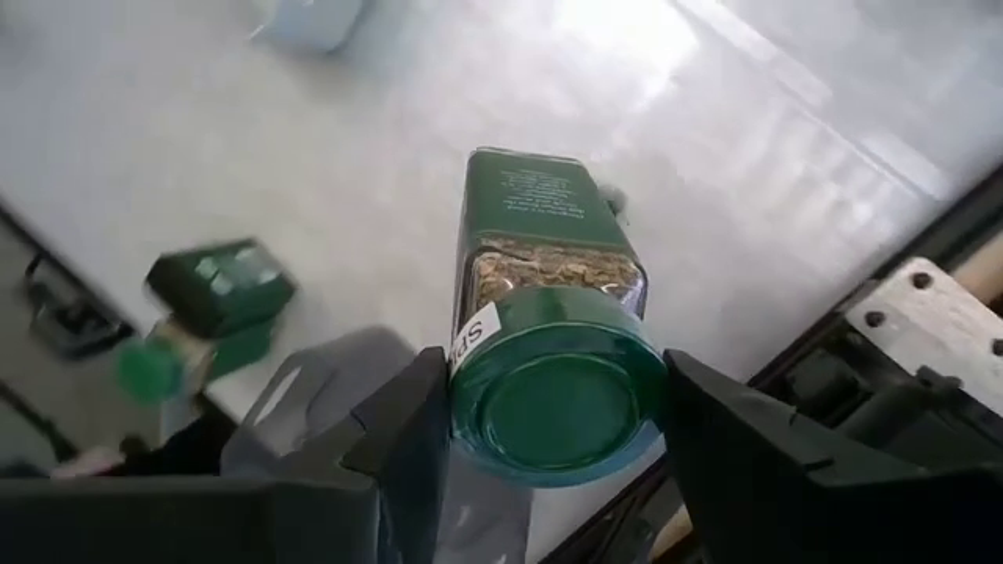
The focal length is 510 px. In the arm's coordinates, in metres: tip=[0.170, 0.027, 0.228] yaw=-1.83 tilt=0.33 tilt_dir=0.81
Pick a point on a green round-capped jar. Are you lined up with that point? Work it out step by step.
Green round-capped jar: at (549, 314)
Going straight down, the gripper lands at: (557, 372)
Error right in the image ≈ 0.002 m
Error up in the image ≈ 0.017 m
Image right, in the arm's axes = (cos(yaw), sin(yaw)) = (cos(-1.83), sin(-1.83)) = (-0.256, -0.967)
Image up, in the arm's axes = (-sin(yaw), cos(yaw)) = (0.967, -0.256)
Move = error right * image right + error up * image up = 0.002 * (-0.256, -0.967) + 0.017 * (0.967, -0.256) = (0.016, -0.006) m
Goal = tip + move = (0.170, 0.027) + (0.016, -0.006) = (0.186, 0.021) m
Distance to move = sqrt(0.016^2 + (-0.006)^2) = 0.017 m
Lined up (within 0.02 m)? 0.017 < 0.02, so yes
